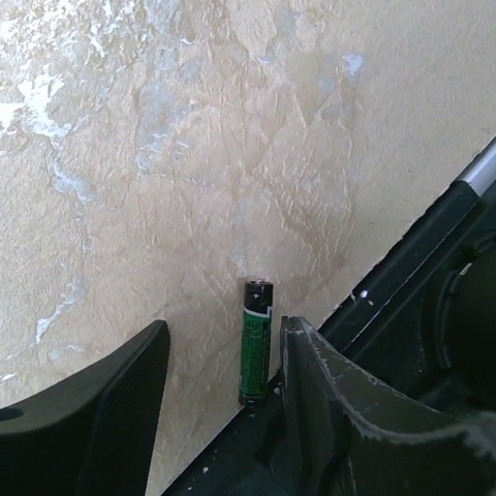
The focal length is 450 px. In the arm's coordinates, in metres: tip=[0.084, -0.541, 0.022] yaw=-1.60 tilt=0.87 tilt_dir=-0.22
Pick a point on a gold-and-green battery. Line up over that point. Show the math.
Gold-and-green battery: pixel (257, 288)
Where the gripper would land: (225, 321)
Offset right in the picture: about 0.010 m
Offset up in the picture: about 0.011 m
Picture right, in the arm's axes = (cos(yaw), sin(yaw)) = (cos(-1.60), sin(-1.60)) = (-0.029, -1.000)
Picture up, in the arm's axes = (-sin(yaw), cos(yaw)) = (1.000, -0.029)
Move = offset right * picture right + offset up * picture up = 0.010 * (-0.029, -1.000) + 0.011 * (1.000, -0.029) = (0.011, -0.010) m
Goal = tip + move = (0.084, -0.541) + (0.011, -0.010) = (0.095, -0.551) m
Length of the move = sqrt(0.011^2 + (-0.010)^2) = 0.015 m
Lined up before the move (within 0.02 m)? 0.015 < 0.02, so yes
